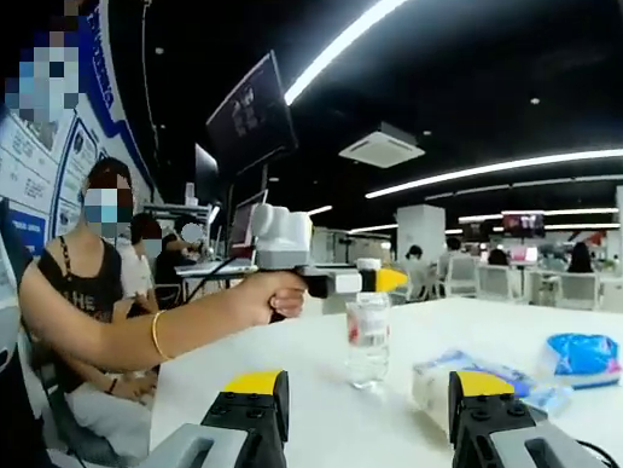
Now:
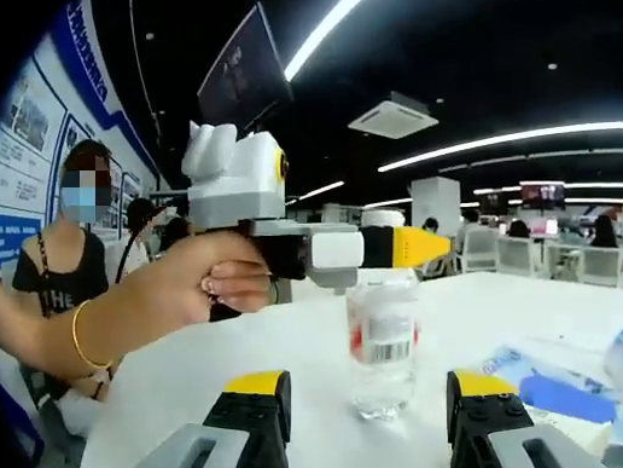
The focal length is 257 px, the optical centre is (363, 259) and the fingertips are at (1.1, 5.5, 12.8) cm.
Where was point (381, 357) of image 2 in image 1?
[367, 343]
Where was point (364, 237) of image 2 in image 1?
[362, 276]
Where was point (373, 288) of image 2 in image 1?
[364, 302]
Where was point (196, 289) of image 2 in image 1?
[263, 301]
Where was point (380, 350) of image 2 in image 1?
[367, 339]
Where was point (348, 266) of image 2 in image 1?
[353, 291]
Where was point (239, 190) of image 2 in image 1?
[294, 248]
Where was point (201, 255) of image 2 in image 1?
[269, 284]
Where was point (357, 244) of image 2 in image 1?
[359, 280]
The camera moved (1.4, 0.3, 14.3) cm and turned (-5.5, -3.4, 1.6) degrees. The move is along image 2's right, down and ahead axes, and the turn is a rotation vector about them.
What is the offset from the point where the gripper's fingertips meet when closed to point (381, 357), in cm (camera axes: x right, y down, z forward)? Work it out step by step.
Match in image 1: (367, 343)
Lens distortion: small
Corrected for the turn = (367, 343) rotated by (5.5, 3.4, -1.6) degrees = (384, 316)
Shift in y = 316 − 357 = -41 px
Pixels from centre = 316 − 259 = 57 px
Depth = (focal length × move down − pixels from centre × move ahead) / shift = (257 × 0.3 − 57 × 14.3) / (-41) = (77.1 − 815.1) / (-41) = -738 / (-41) = 18.0 cm
Right of the camera ≈ 1.3 cm
Down from the camera ≈ 7.2 cm
From the fingertips = (right, down, depth) − fingertips = (1.3, 7.2, 18.0) − (1.1, 5.5, 12.8) = (0.2, 1.7, 5.2) cm
Would closing now pinch that exact spot? no
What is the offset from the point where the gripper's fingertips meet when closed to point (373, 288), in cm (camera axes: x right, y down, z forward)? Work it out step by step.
Match in image 1: (364, 302)
Lens distortion: too large to triangulate
Depth by eye ≈ 18.5 cm
Right of the camera = (x − centre x) × depth / focal length = (373 − 363) × 18.5 / 257 = 0.7 cm
Down from the camera = (y − centre y) × depth / focal length = (288 − 259) × 18.5 / 257 = 2.1 cm
From the fingertips = (right, down, depth) − fingertips = (0.7, 2.1, 18.5) − (1.1, 5.5, 12.8) = (-0.4, -3.4, 5.7) cm
Would closing now pinch that exact spot? no
